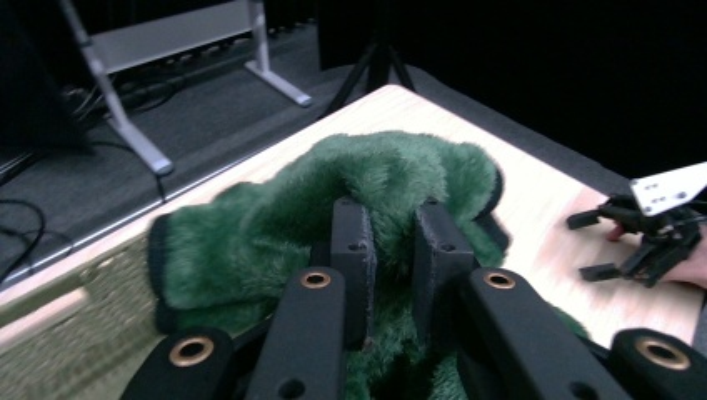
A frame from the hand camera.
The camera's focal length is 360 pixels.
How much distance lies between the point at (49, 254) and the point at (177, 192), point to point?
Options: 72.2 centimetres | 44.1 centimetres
44.1 centimetres
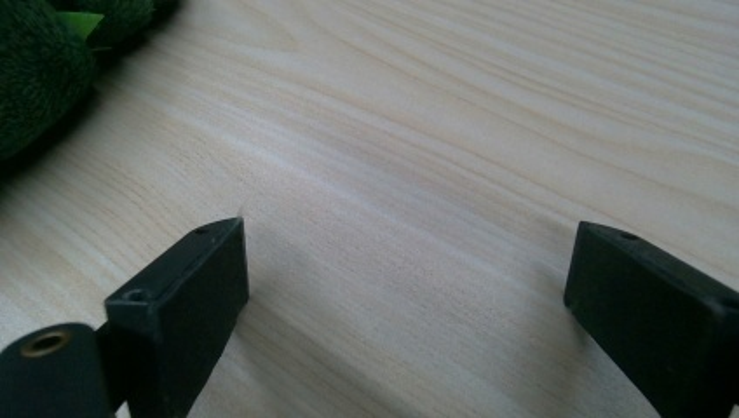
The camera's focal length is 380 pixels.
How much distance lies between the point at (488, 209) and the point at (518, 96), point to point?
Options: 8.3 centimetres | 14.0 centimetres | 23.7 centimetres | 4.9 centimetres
4.9 centimetres
